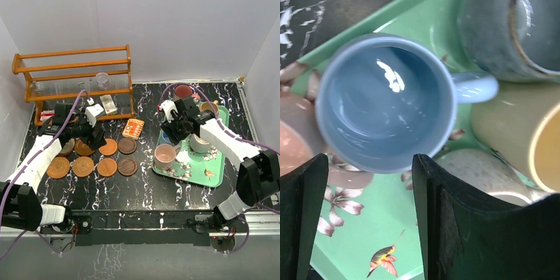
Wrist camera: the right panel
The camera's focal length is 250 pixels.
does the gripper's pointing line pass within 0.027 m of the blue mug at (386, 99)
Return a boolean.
false

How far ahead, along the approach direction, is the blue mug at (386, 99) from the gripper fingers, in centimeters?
about 9.6 cm

